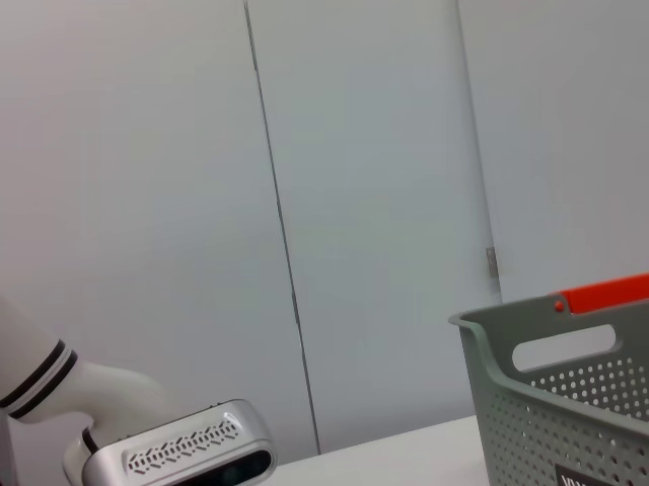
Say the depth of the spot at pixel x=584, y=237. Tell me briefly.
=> The range from the camera to the spot at pixel x=584, y=237 is 74.2 centimetres.
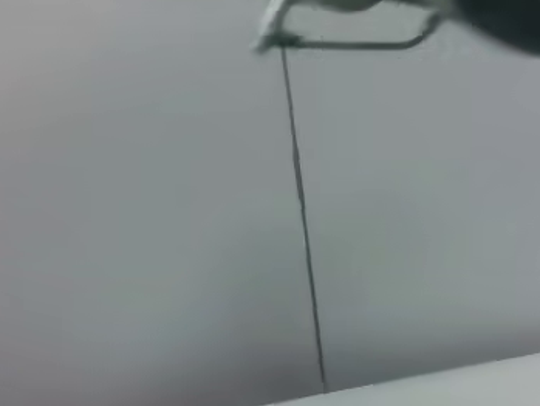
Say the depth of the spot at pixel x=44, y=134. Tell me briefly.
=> The range from the camera to the spot at pixel x=44, y=134 is 86.3 centimetres.
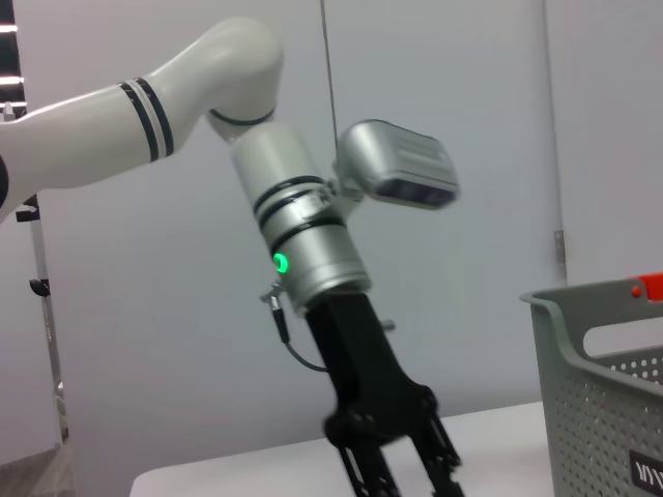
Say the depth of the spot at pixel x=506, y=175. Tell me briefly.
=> The range from the camera to the spot at pixel x=506, y=175 is 88.1 centimetres.
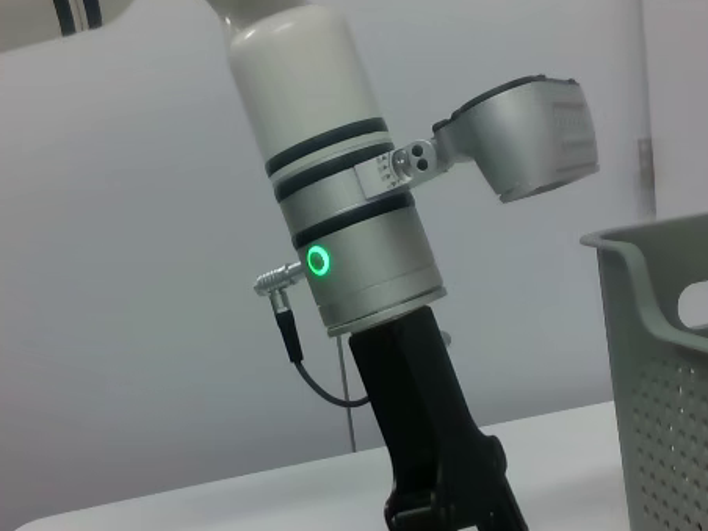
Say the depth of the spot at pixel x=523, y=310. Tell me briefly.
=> The range from the camera to the spot at pixel x=523, y=310 is 90.0 centimetres.
